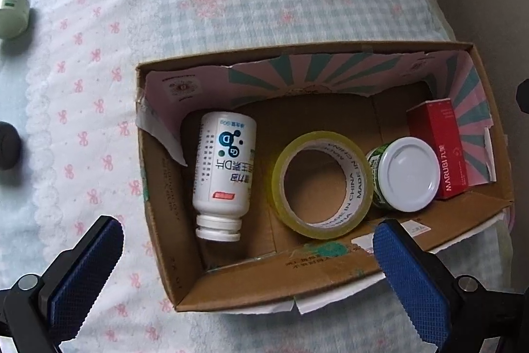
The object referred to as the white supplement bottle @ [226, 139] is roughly 106 mm long.
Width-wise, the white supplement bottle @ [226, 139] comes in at 46 mm.
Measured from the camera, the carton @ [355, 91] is 292 mm away.
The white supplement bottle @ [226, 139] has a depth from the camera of 241 mm.
